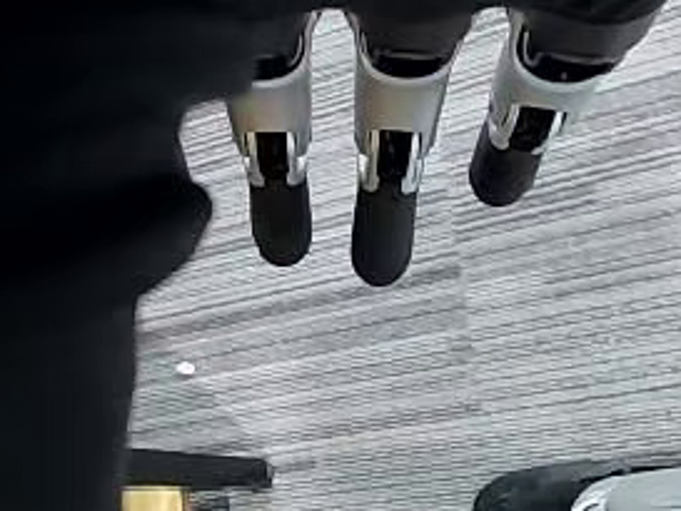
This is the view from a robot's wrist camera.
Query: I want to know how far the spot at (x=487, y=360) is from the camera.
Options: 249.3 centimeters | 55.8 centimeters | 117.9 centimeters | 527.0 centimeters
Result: 55.8 centimeters
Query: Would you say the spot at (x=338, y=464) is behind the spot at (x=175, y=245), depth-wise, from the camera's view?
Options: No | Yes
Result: Yes
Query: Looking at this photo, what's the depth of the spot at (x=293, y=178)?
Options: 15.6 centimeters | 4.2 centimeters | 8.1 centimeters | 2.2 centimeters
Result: 15.6 centimeters
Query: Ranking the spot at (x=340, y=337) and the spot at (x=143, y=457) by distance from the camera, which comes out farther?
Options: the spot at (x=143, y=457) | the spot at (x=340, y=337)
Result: the spot at (x=340, y=337)
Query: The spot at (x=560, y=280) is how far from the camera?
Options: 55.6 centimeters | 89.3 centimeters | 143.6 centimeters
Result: 55.6 centimeters
